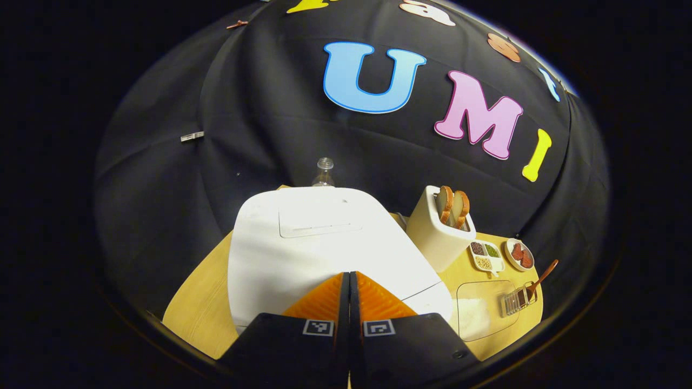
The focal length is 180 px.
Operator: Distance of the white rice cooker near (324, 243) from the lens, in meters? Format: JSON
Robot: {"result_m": 0.195}
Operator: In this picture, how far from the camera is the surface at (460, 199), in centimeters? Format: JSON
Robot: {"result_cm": 32.2}
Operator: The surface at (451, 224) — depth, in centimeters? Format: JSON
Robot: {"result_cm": 33.0}
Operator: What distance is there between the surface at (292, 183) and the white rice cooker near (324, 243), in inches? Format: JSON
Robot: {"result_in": 18.3}
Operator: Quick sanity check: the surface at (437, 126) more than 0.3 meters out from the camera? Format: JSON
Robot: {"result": true}
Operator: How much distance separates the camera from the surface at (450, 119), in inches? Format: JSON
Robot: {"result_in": 16.6}
